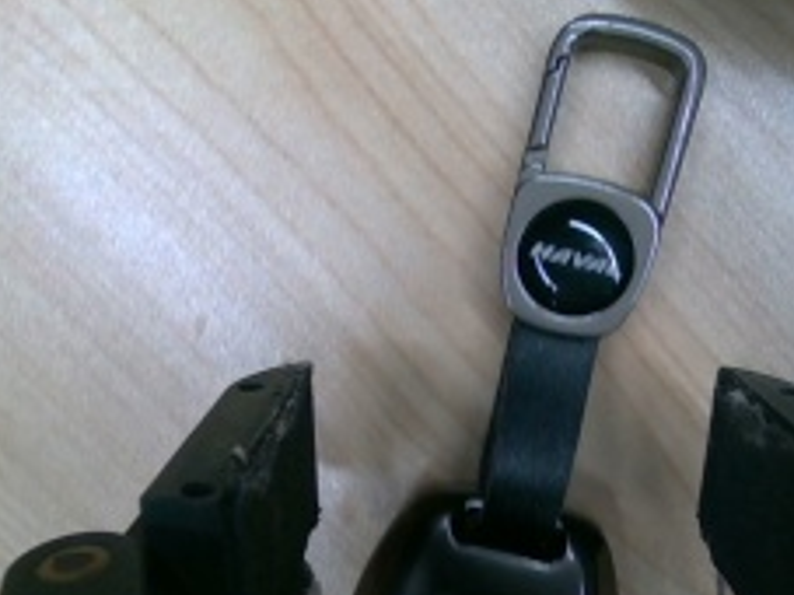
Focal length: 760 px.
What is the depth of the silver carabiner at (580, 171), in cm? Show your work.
Real span ≈ 2.0 cm
Opposite edges: (526, 158), (669, 195)
Span in pixels = √((669 - 526)² + (195 - 158)²) = 148 px
Depth = focal length · real span / span in pixels = 760 · 2.0 / 148 = 10.3 cm
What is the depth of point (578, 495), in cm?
11.7
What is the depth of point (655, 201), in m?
0.106
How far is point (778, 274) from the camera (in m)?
0.110
